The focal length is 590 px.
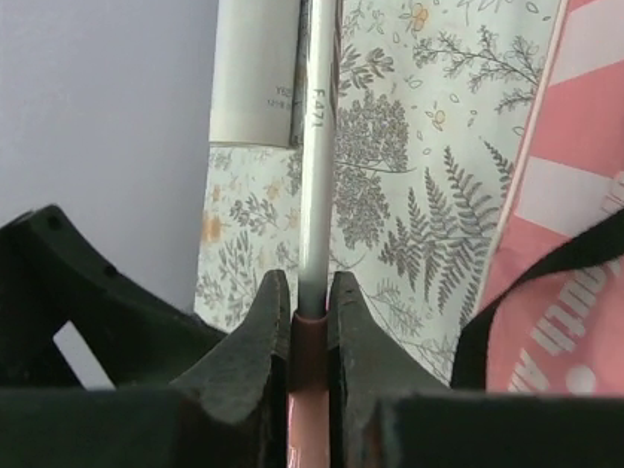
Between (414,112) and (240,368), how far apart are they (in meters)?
0.287

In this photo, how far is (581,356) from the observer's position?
22.1 centimetres

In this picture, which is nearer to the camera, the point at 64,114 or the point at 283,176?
the point at 283,176

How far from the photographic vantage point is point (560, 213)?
0.238 meters

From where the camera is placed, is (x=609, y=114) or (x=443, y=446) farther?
(x=609, y=114)

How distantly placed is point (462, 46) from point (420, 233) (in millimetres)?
107

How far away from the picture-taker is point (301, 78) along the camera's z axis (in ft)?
1.541

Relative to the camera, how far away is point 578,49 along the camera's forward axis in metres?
0.232

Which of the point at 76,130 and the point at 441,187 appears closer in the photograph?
the point at 441,187

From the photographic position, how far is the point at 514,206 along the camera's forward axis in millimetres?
260

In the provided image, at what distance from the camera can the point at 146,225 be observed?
2.261ft

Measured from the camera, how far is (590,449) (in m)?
0.032

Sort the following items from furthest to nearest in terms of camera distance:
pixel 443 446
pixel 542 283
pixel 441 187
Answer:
pixel 441 187, pixel 542 283, pixel 443 446

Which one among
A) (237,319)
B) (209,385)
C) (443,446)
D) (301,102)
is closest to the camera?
(443,446)

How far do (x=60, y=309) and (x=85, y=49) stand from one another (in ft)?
1.460

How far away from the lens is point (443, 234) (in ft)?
1.071

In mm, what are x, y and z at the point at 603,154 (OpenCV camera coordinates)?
(112, -31, 221)

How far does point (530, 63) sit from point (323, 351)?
0.206 m

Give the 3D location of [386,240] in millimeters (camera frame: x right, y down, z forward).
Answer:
(47, 4, 370)

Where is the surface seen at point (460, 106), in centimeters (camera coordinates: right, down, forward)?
(8.1, -6.9, 31.5)

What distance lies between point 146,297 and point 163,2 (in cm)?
49.1

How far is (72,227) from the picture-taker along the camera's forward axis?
0.847 ft

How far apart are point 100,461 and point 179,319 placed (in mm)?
216
